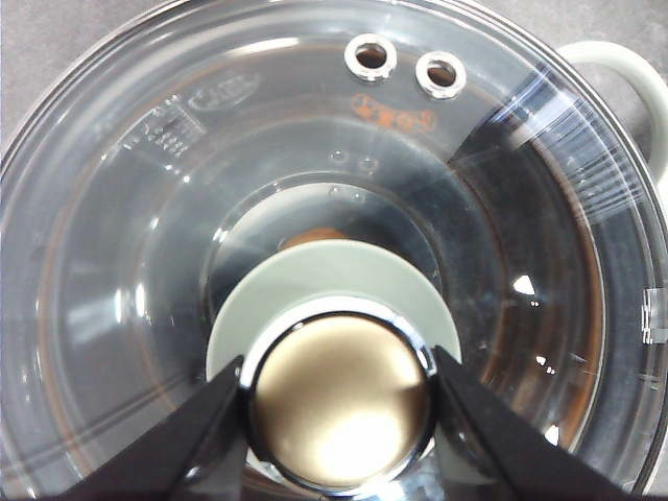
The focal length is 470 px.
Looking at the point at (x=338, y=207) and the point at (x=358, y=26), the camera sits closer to the point at (x=358, y=26).
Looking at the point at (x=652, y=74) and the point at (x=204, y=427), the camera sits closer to the point at (x=204, y=427).
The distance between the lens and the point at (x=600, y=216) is 17.7 centimetres.
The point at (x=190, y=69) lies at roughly 16.6 centimetres from the camera.
